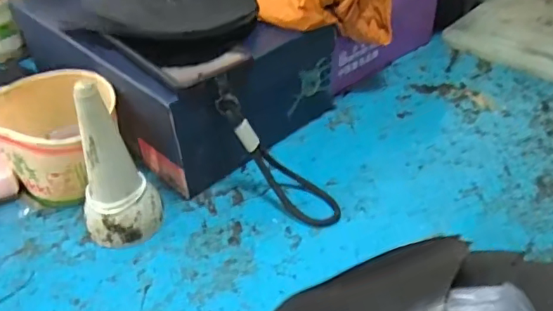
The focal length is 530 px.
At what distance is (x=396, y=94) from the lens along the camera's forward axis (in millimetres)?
636

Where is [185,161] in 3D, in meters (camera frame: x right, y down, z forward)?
(-0.082, 0.005, 0.481)

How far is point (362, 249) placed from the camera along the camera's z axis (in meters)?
0.457

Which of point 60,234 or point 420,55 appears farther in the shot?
point 420,55

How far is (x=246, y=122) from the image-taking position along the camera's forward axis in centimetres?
47.8

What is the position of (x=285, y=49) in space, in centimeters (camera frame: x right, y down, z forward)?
(0.9, -10.5, 52.7)

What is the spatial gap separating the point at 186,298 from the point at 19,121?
264 mm

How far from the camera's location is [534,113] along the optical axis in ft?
1.938

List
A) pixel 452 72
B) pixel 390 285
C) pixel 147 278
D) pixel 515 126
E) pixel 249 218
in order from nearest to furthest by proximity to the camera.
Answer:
pixel 390 285
pixel 147 278
pixel 249 218
pixel 515 126
pixel 452 72

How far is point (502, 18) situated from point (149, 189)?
0.538 m

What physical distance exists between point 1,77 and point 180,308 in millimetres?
489

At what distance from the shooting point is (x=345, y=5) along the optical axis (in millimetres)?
539

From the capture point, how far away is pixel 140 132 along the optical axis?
1.688 feet

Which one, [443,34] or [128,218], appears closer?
[128,218]

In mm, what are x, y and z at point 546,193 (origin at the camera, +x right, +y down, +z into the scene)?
(249, 35, 497)

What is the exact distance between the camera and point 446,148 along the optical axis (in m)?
0.552

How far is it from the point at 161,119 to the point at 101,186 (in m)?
0.076

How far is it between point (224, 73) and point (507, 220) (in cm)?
27.9

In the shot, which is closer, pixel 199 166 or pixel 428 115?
pixel 199 166

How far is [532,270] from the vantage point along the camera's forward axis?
0.380m

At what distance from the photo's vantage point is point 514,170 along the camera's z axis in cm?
52.3

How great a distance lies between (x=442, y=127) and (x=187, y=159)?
0.281 m

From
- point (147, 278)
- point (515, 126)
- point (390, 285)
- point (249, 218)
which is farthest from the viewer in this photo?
point (515, 126)
